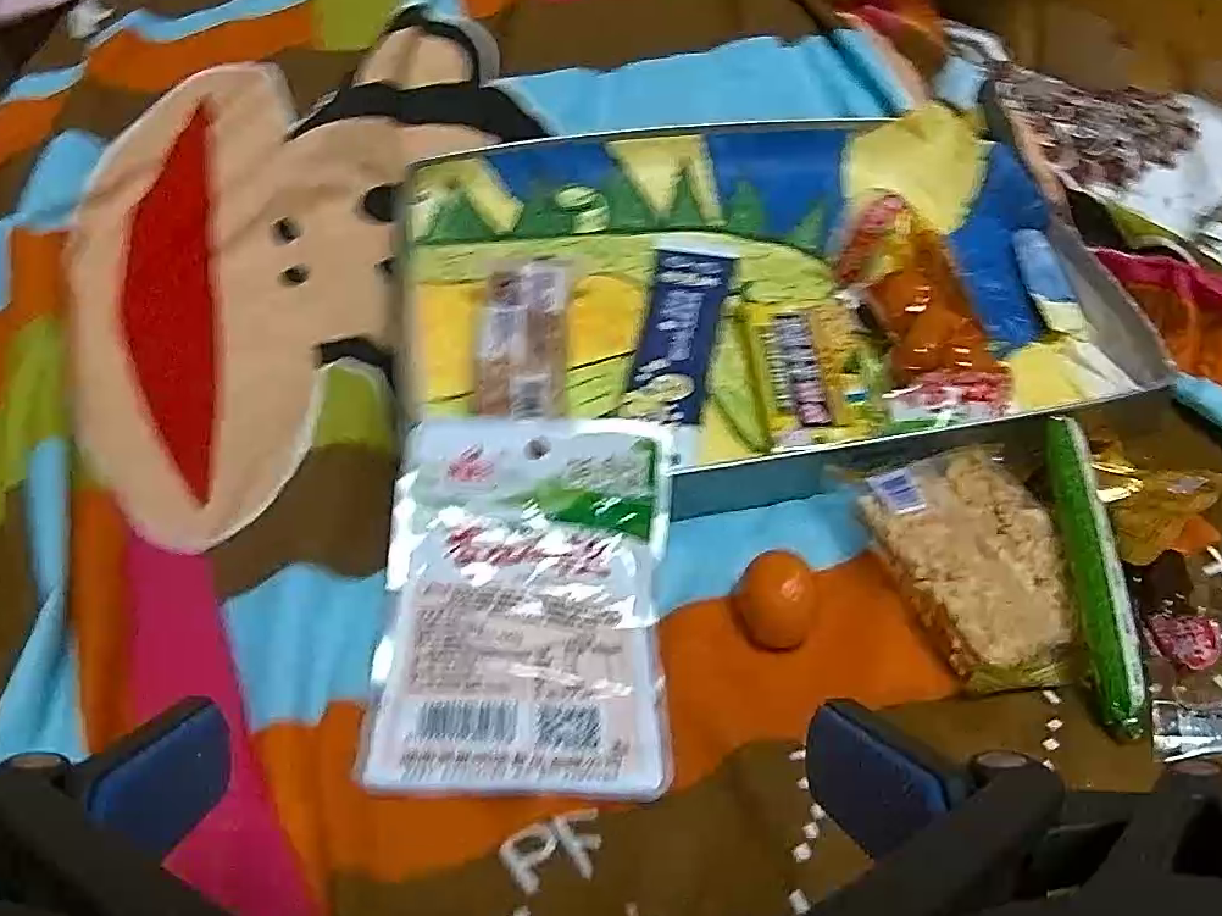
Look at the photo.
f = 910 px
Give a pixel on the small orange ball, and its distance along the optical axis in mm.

x=777, y=599, 304 millimetres

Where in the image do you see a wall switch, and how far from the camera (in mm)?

not in frame

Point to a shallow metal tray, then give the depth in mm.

x=1137, y=348, 370 millimetres

